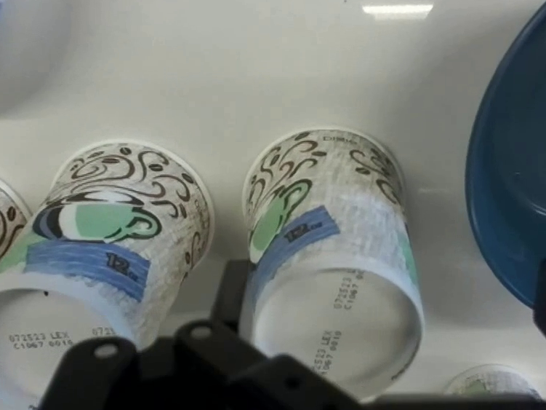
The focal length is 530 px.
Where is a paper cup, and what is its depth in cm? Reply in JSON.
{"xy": [107, 250], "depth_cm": 20.3}
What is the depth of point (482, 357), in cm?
34.0
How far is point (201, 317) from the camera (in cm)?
32.4
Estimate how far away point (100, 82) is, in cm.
26.2
